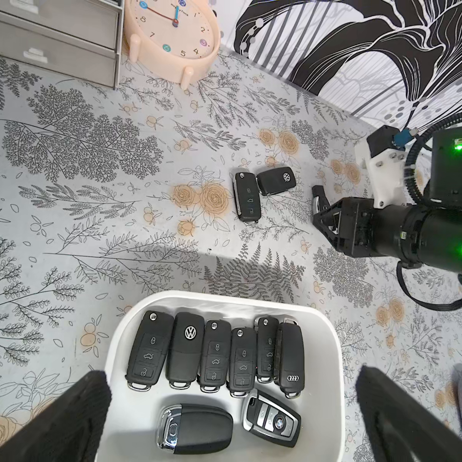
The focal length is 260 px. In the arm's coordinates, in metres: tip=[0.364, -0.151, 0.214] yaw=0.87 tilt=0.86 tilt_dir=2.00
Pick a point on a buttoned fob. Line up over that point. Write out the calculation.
Buttoned fob: pixel (248, 195)
Spot straight below the gripper: (145, 340)
Error right in the image: about 0.120 m
Error up in the image: about 0.167 m
Image right, in the arm's axes = (cos(yaw), sin(yaw)) = (cos(0.87), sin(0.87)) = (0.645, 0.764)
Image up, in the arm's axes = (-sin(yaw), cos(yaw)) = (-0.764, 0.645)
Move = error right * image right + error up * image up = 0.120 * (0.645, 0.764) + 0.167 * (-0.764, 0.645) = (-0.050, 0.199) m
Target = tip + move = (0.364, -0.151) + (-0.050, 0.199) = (0.314, 0.048) m
Length of the move = sqrt((-0.050)^2 + 0.199^2) = 0.205 m
Lined up already (within 0.02 m)? 0.205 >= 0.02, so no
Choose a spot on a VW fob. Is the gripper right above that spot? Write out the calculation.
VW fob: pixel (275, 181)
Spot straight below the gripper: (145, 340)
Error right in the image: about 0.166 m
Error up in the image: about 0.195 m
Image right, in the arm's axes = (cos(yaw), sin(yaw)) = (cos(0.87), sin(0.87)) = (0.645, 0.764)
Image up, in the arm's axes = (-sin(yaw), cos(yaw)) = (-0.764, 0.645)
Move = error right * image right + error up * image up = 0.166 * (0.645, 0.764) + 0.195 * (-0.764, 0.645) = (-0.042, 0.253) m
Target = tip + move = (0.364, -0.151) + (-0.042, 0.253) = (0.322, 0.102) m
Length of the move = sqrt((-0.042)^2 + 0.253^2) = 0.256 m
Lined up (within 0.02 m)? 0.256 >= 0.02, so no
